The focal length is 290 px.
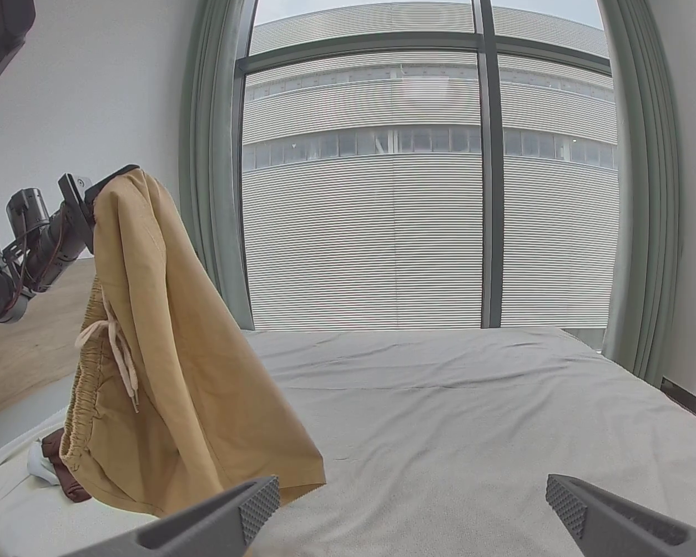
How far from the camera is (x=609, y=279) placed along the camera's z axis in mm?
1189

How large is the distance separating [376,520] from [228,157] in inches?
68.72

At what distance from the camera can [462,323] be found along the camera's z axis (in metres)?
1.524

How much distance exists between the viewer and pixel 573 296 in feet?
4.132

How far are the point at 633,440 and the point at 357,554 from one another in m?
0.597

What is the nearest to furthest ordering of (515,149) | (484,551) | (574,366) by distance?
(484,551) < (574,366) < (515,149)

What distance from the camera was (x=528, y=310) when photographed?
1327 mm

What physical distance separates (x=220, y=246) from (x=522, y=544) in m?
1.732

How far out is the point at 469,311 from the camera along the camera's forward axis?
1514 millimetres

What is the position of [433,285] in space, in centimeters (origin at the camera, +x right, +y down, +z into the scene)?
(46.9, 3.2, 154.5)

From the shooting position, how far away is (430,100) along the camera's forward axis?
4.865 feet

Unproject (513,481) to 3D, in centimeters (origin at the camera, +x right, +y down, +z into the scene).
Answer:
(26.6, 33.3, 34.7)

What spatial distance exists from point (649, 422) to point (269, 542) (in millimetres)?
834

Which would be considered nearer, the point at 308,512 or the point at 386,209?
the point at 308,512

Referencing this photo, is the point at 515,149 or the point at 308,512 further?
the point at 515,149

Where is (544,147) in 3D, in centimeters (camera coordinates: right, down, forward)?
(98.8, -74.8, 126.7)

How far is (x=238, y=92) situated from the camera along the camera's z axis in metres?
1.685

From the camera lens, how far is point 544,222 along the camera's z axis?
128.8 centimetres

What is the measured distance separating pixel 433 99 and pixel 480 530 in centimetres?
184.2

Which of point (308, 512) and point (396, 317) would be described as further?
point (396, 317)

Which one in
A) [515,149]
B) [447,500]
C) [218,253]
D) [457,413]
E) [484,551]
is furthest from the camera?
[218,253]

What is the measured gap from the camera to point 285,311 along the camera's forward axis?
5.611 ft

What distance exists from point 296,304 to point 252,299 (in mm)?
286
